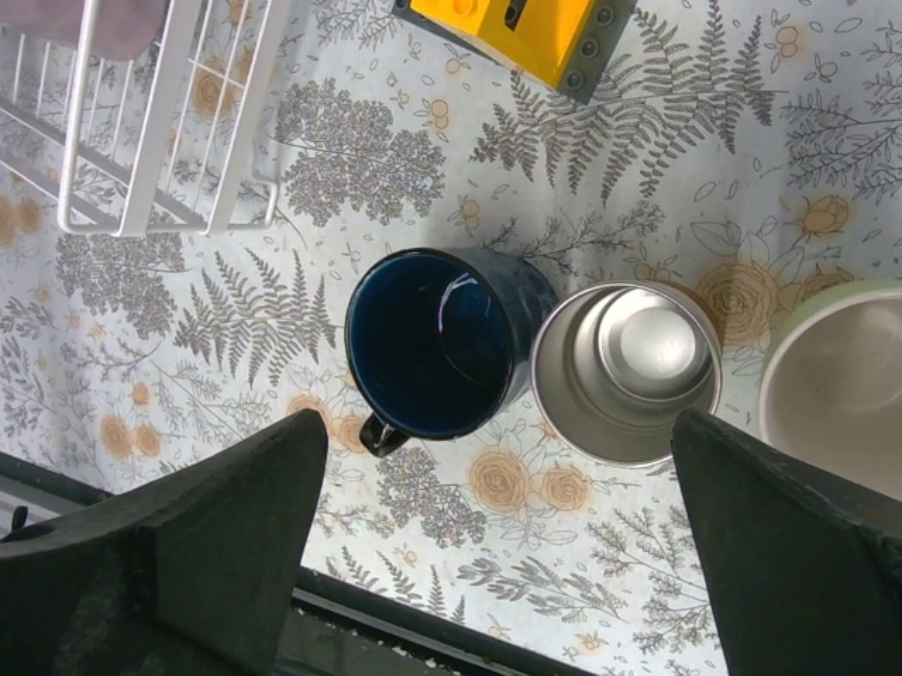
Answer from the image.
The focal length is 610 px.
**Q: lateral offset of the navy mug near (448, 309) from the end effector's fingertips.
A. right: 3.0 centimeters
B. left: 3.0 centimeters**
B

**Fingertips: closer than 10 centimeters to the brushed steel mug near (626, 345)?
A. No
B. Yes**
A

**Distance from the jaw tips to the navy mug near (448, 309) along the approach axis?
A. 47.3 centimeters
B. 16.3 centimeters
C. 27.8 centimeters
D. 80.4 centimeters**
B

